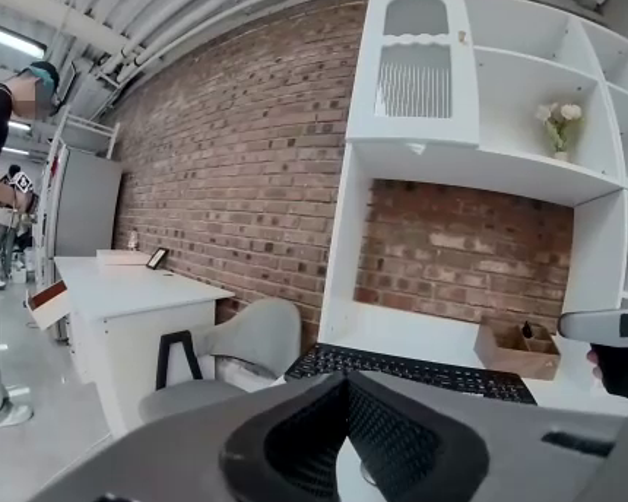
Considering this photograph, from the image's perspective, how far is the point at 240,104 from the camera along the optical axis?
110.3 centimetres

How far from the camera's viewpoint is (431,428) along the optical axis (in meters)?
0.05

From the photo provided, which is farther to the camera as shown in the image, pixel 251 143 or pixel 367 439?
pixel 251 143

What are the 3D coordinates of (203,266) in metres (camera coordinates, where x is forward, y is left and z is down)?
(1.133, 0.590, 0.077)

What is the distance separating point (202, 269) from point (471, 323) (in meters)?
1.25

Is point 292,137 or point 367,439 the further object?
point 292,137

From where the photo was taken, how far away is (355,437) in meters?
0.09

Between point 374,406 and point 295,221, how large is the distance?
0.86 m

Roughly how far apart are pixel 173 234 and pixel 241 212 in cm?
58.9

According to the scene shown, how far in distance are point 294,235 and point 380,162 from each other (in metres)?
0.46

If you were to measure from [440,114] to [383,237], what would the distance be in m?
0.44

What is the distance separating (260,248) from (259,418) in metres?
0.94

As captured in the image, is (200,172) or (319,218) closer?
(319,218)

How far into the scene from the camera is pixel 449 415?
56 millimetres

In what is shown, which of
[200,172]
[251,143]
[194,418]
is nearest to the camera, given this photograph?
[194,418]

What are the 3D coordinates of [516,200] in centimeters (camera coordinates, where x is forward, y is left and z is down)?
(56.4, -67.7, -18.5)

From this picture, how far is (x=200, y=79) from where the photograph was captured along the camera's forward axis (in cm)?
131.0

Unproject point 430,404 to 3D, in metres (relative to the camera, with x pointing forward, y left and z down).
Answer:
(0.065, -0.042, 0.058)

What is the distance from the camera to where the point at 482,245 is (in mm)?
611

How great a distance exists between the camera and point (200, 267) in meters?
1.14

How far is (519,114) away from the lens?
494 mm

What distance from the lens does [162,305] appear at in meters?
0.70

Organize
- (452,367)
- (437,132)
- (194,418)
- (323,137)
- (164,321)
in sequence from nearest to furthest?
1. (194,418)
2. (452,367)
3. (437,132)
4. (164,321)
5. (323,137)
